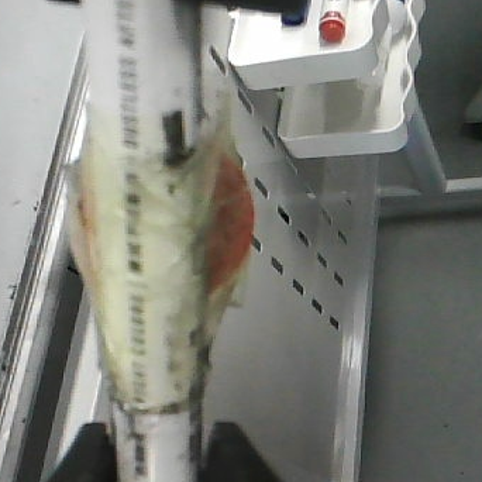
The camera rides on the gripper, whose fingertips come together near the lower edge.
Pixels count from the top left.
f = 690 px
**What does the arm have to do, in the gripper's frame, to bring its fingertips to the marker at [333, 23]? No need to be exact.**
106 mm right, then 66 mm up, then 333 mm forward.

